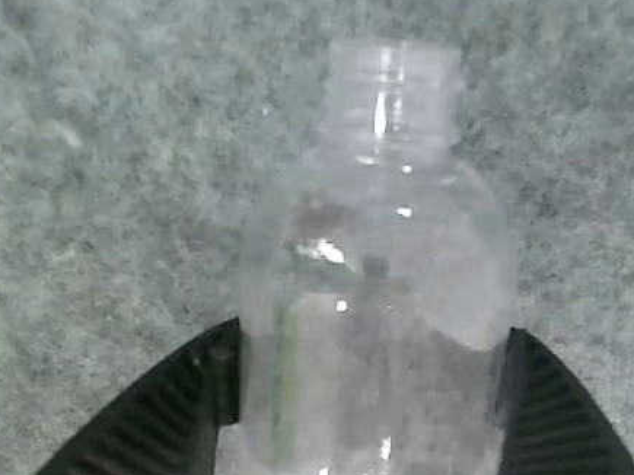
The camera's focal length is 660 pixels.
What's the distance to the bottle seen at (385, 223) from the camera position? [inches] Digits only.
4.6
Quick one: the point at (255, 388) nearer the lens than the point at (197, 433)? Answer yes or no.
no
So how far is the point at (197, 433) from the bottle seen at (385, 223)? [inches] Digits only.
1.9
Guess how far the point at (18, 340) is from the lens. [inches] Digits only.
4.9
How far back from the lens is the point at (110, 340)? [inches] Digits only.
5.0
Compute the depth of the point at (111, 346) in camera coordinates. [inches] Digits only.
5.0
What depth would a depth sensor at the camera report for the point at (419, 64)? [inches] Digits only.
4.4
what is distance of the point at (254, 404) to the camera
[inches] Digits only.
5.0
